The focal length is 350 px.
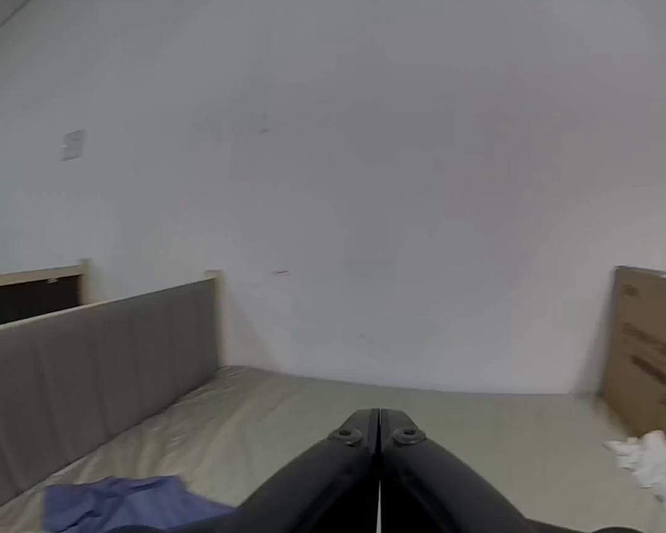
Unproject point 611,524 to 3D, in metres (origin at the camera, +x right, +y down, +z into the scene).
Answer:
(0.545, 0.541, 0.420)

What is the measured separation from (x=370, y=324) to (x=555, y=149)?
921 millimetres

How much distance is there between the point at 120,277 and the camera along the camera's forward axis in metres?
1.544

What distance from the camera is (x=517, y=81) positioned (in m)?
1.017

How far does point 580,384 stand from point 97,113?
261.4 centimetres

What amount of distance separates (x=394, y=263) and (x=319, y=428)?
1.971 ft

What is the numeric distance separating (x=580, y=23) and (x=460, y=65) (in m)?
0.579

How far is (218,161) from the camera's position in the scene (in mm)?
1340

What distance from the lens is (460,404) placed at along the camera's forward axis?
1.054 m

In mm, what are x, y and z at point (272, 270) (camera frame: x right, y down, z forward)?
(-230, 15, 1318)

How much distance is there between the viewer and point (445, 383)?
1.183 m

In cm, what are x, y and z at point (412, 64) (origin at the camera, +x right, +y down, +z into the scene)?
(27.1, -74.1, 111.0)

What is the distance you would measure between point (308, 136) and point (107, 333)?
93.6cm

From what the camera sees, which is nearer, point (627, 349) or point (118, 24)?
point (627, 349)

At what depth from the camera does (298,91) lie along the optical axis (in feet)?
4.031

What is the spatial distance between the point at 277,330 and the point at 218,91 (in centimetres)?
102.0

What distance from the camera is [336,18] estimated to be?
3.818 ft

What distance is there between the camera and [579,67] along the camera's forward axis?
3.086 feet

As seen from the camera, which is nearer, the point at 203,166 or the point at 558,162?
the point at 558,162

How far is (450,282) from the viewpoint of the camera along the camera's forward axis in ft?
3.774
